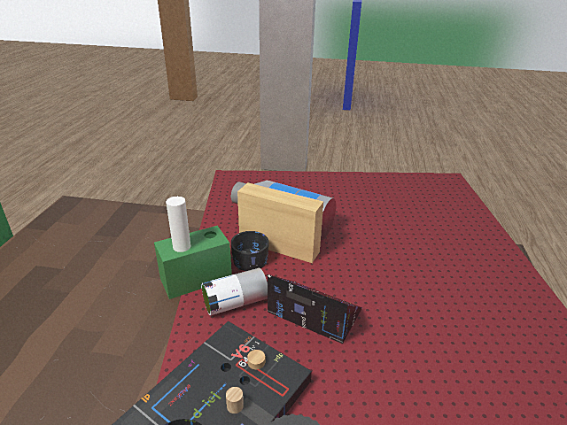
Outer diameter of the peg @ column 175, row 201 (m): 0.018
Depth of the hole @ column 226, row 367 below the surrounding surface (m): 0.007
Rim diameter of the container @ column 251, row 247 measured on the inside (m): 0.039
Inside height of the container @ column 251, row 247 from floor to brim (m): 0.023
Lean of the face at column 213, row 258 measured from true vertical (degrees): 0
